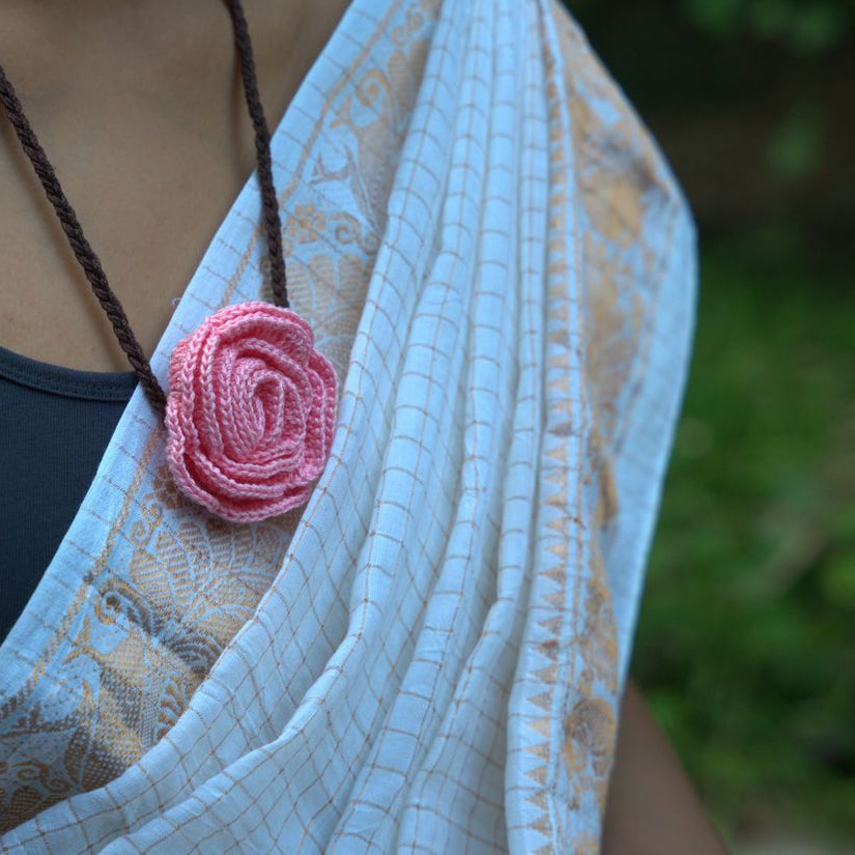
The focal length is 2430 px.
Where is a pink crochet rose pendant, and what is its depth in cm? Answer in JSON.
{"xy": [250, 412], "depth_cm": 73.3}
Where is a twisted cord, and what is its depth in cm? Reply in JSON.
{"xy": [254, 107], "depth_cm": 80.1}
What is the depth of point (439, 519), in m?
0.783
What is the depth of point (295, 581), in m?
0.735
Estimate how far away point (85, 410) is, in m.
0.717
